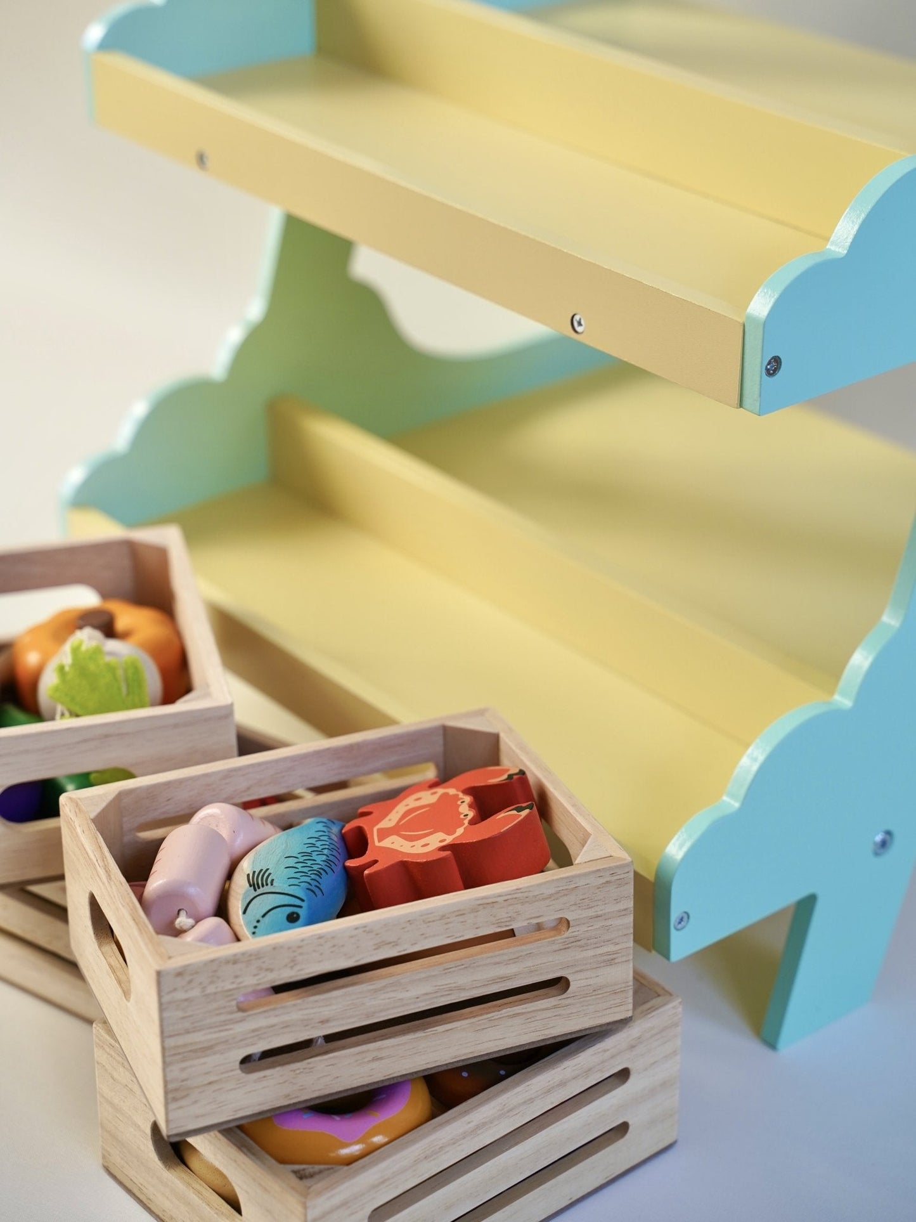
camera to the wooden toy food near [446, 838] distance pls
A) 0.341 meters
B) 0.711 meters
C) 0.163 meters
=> B
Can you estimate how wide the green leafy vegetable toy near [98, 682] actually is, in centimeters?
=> 2.9 centimeters
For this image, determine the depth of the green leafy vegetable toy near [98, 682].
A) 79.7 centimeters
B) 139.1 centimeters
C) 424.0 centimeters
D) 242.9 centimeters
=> A
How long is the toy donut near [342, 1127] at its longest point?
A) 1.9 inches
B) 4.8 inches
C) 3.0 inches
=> A
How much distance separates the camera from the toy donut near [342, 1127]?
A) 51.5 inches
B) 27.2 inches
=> B
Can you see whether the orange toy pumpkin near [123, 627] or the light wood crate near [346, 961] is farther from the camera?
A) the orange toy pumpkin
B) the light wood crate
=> A
